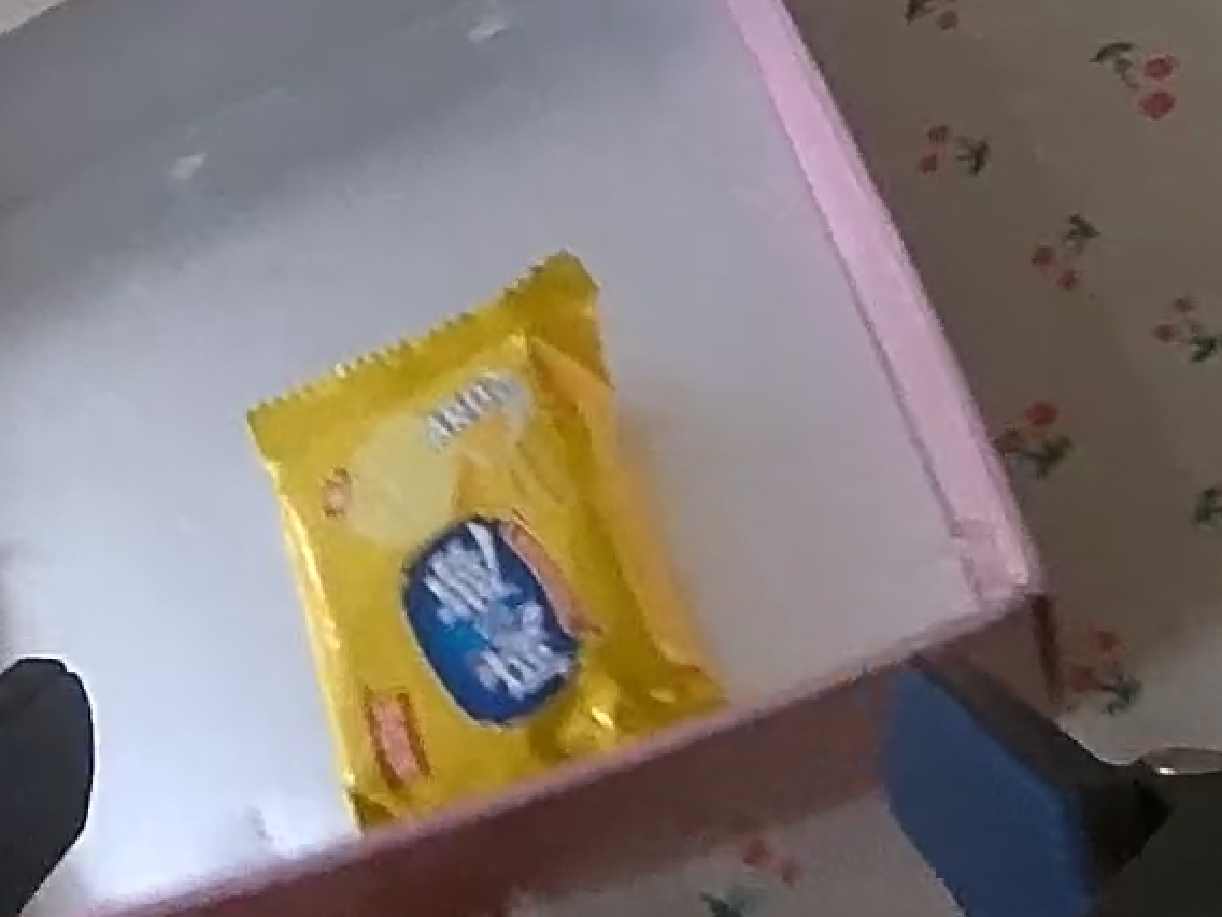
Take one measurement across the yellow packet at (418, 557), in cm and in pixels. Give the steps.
True size ≈ 5.4 cm
Edges: (302, 594), (634, 490)
Apparent size = √((634 − 302)² + (594 − 490)²) = 348 px
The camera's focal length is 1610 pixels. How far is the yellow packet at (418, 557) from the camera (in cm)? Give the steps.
Distance = focal length × true size / apparent size = 1610 × 5.4 / 348 = 25.0 cm
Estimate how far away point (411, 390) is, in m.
0.25
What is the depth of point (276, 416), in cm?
26.8
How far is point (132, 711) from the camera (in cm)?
27.1
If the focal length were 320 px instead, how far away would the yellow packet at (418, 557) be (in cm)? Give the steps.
Distance = focal length × true size / apparent size = 320 × 5.4 / 348 = 5.0 cm
